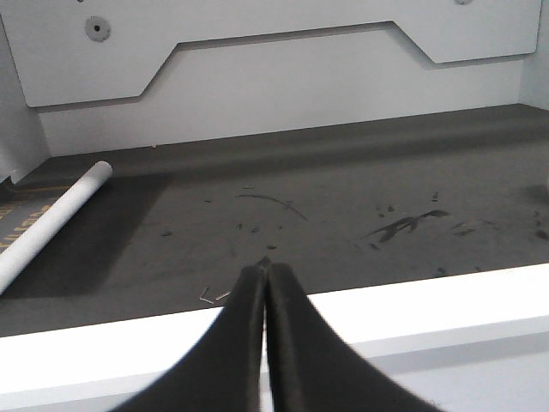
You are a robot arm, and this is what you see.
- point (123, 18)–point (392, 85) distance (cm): 65.5
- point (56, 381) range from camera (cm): 33.9
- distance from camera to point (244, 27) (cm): 96.9
